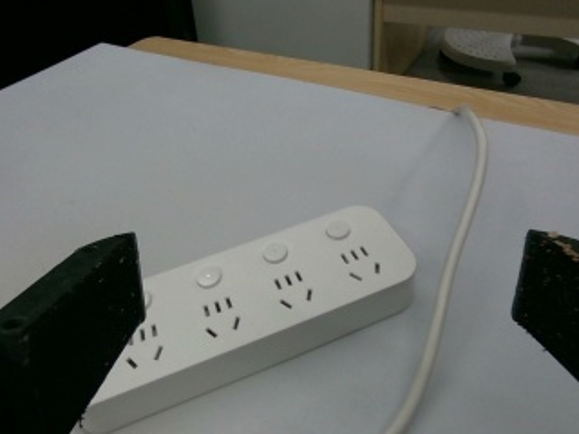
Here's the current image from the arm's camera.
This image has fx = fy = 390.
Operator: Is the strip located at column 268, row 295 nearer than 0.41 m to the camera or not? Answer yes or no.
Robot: yes
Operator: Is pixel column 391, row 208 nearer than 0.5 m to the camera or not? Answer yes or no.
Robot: yes
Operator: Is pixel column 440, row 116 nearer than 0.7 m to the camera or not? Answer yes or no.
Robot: yes
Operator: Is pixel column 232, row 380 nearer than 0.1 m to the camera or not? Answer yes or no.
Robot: no
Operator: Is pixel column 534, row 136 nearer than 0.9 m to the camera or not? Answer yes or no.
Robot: yes
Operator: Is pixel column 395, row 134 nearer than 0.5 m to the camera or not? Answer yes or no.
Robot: yes
